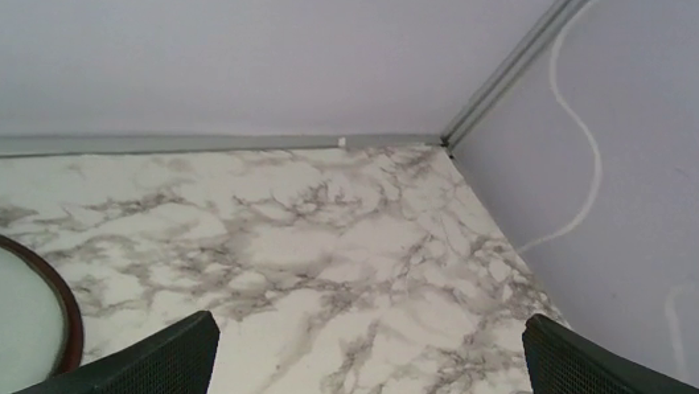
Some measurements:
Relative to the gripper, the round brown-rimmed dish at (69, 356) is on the left.
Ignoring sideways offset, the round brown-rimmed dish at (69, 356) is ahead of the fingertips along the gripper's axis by 4.4 in.
